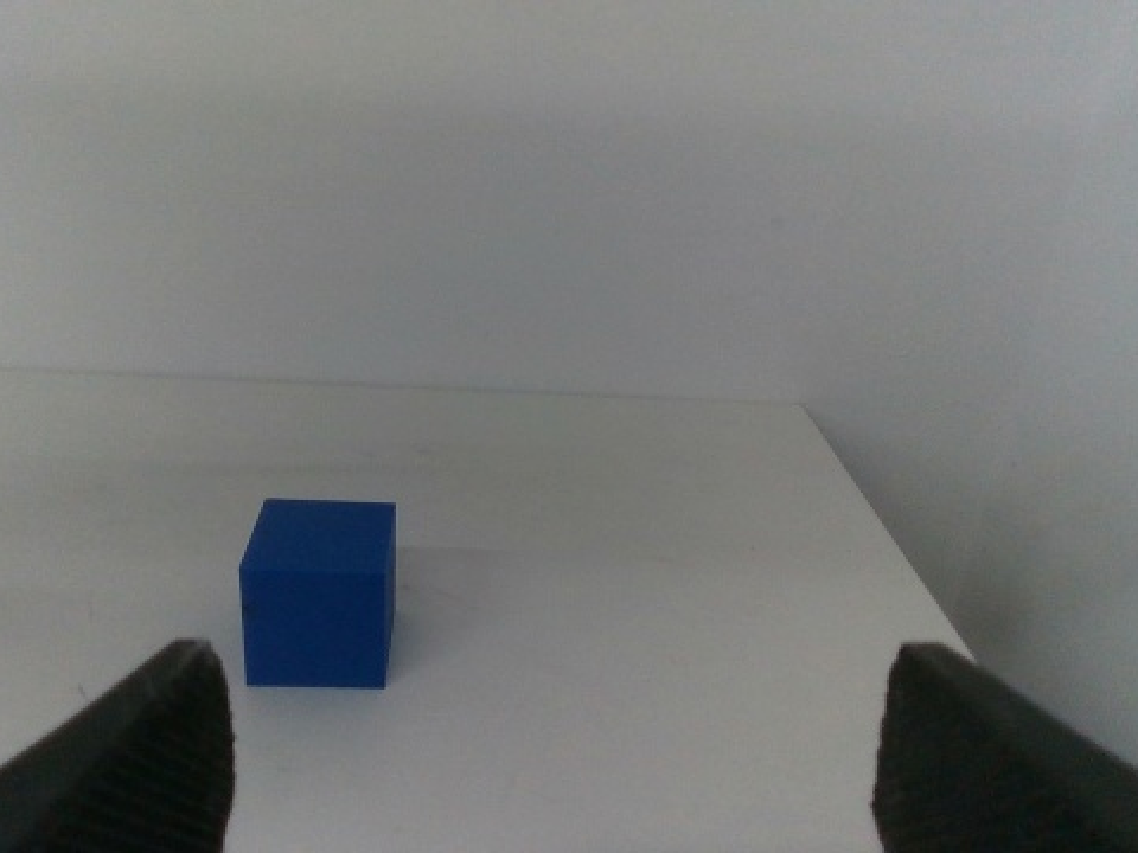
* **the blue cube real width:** 5.3 cm
